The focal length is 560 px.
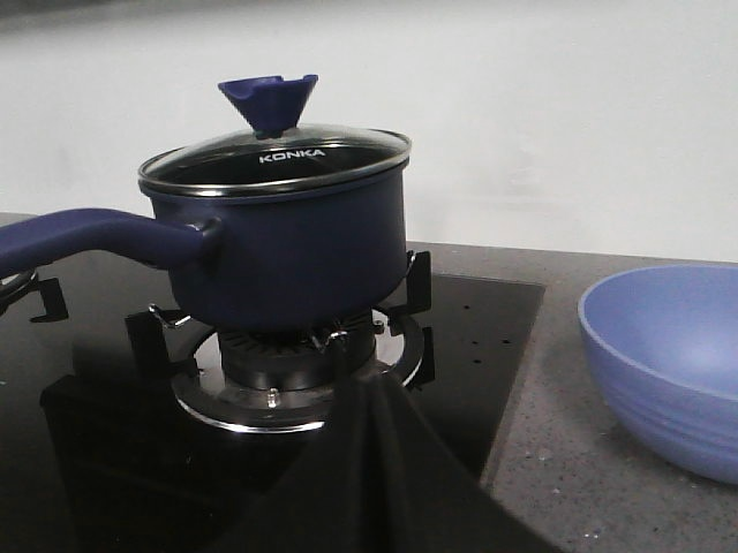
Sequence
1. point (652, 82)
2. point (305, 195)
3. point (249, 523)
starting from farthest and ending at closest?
1. point (652, 82)
2. point (305, 195)
3. point (249, 523)

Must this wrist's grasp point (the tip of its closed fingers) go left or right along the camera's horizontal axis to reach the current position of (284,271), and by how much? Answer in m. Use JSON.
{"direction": "left", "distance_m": 0.050}

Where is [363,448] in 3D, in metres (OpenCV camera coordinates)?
(-0.001, 0.028, 0.086)

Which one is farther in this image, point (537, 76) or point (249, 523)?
point (537, 76)

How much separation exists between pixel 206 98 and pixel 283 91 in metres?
0.397

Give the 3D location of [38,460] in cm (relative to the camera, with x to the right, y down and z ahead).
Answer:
(-19.7, 11.5, 33.4)

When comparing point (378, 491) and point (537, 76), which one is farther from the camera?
point (537, 76)

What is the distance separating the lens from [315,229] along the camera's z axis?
0.305 metres

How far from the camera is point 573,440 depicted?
1.045 feet

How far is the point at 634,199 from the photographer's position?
0.556m

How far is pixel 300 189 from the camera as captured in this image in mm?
292

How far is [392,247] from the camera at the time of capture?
347 millimetres

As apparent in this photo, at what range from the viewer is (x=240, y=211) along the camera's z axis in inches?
11.56

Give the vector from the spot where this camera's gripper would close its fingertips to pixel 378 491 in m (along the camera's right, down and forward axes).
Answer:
(0.000, 0.006, -0.022)

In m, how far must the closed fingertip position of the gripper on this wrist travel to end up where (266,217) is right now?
0.195

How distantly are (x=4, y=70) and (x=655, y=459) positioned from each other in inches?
34.84

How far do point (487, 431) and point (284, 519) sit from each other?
0.276 meters

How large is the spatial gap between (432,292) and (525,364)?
132mm

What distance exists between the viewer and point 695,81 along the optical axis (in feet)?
1.656

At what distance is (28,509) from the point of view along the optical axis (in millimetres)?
297

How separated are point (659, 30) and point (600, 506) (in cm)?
41.9

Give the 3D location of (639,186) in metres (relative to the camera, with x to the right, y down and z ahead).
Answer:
(0.257, -0.076, 0.550)

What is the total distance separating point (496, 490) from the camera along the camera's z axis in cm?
28.9

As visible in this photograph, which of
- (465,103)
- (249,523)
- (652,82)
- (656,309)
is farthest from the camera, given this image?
(465,103)

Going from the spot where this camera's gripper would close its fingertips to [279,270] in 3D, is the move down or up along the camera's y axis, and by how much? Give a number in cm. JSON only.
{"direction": "up", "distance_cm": 2.9}

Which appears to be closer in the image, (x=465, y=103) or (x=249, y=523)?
(x=249, y=523)

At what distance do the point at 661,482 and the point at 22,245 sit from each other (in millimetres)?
306
